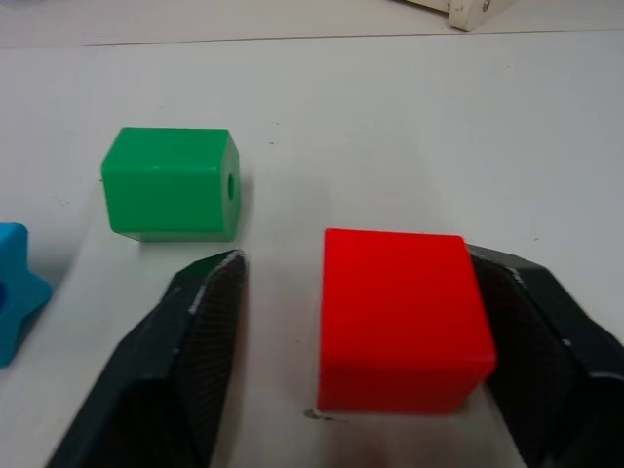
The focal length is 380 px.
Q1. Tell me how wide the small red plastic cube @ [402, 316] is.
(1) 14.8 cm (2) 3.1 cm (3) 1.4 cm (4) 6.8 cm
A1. 2

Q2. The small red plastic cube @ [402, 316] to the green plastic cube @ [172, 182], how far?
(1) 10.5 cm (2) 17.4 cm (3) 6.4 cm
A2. 3

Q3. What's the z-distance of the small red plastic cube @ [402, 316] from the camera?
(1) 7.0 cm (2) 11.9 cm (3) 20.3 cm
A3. 1

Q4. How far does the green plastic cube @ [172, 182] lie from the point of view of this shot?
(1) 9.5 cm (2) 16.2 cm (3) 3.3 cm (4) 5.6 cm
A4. 1

